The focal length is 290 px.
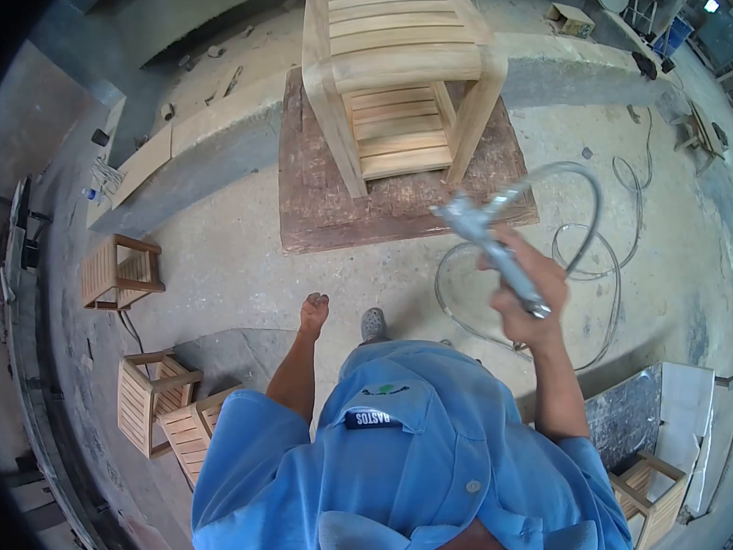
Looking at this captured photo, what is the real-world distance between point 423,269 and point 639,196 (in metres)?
1.598

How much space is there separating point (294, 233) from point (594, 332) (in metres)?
1.542

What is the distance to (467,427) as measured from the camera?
240mm

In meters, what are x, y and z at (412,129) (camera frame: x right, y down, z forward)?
(0.105, -0.357, 0.637)

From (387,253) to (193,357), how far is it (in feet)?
4.253

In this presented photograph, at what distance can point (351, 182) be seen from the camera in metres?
0.660

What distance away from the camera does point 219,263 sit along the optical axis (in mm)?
1499

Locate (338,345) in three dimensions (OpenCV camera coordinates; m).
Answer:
(-0.135, 0.334, 1.357)

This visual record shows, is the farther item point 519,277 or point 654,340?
point 654,340

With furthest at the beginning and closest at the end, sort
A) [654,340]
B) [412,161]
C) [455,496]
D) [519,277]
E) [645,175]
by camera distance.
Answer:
[645,175]
[654,340]
[412,161]
[519,277]
[455,496]

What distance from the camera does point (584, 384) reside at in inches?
46.42

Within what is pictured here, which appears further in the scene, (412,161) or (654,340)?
(654,340)

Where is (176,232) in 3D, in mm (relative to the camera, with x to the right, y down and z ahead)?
(-1212, -270, 1530)

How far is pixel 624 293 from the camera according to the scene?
46.07 inches

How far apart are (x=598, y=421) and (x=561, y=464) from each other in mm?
1225

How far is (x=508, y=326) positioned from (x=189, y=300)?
1756mm

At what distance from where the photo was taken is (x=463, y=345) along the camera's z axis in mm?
1336

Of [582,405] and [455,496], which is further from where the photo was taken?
[582,405]

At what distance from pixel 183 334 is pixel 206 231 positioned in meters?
0.643

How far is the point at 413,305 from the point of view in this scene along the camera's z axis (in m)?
1.368

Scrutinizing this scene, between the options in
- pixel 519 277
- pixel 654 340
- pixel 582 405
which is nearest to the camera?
pixel 519 277

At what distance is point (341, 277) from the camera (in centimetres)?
141.3

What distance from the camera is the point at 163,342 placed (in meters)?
1.522
